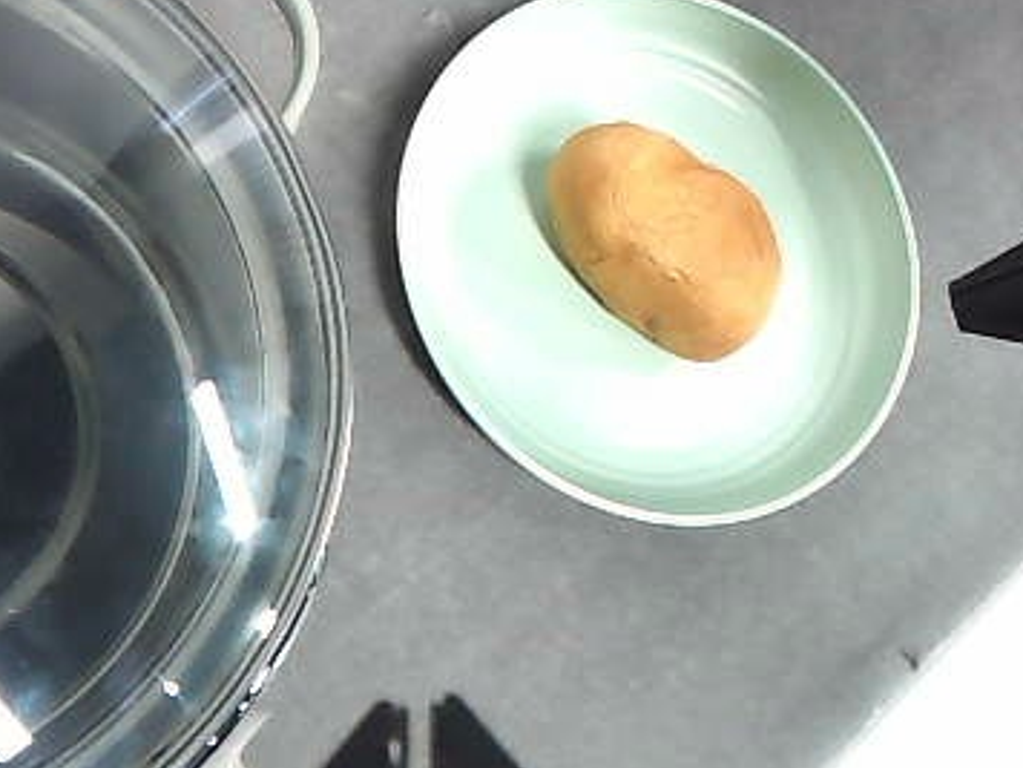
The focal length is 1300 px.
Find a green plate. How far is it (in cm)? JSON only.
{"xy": [650, 435], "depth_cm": 48.1}
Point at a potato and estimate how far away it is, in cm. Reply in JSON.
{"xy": [659, 228], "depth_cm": 45.2}
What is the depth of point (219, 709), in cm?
28.6
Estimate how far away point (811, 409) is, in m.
0.496
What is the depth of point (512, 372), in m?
0.473
